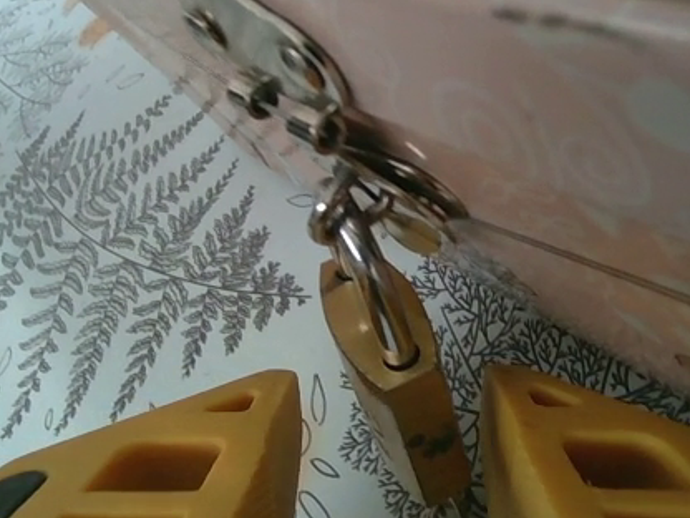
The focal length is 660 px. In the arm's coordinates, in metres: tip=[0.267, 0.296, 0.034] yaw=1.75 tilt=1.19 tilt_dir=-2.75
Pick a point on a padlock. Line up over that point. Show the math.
Padlock: pixel (393, 382)
Going straight down, the gripper lands at: (390, 403)
Gap right in the image ≈ 0.009 m
Gap up in the image ≈ -0.004 m
Image right, in the arm's axes = (cos(yaw), sin(yaw)) = (cos(1.75), sin(1.75)) = (-0.178, 0.984)
Image up, in the arm's axes = (-sin(yaw), cos(yaw)) = (-0.984, -0.178)
Move = gap right × image right + gap up × image up = 0.009 × (-0.178, 0.984) + (-0.004) × (-0.984, -0.178) = (0.002, 0.010) m
New position = tip + move = (0.267, 0.296) + (0.002, 0.010) = (0.269, 0.306) m
Length of the move = √(0.002² + 0.010²) = 0.010 m
Lined up before moving (within 0.02 m)? 0.010 < 0.02, so yes
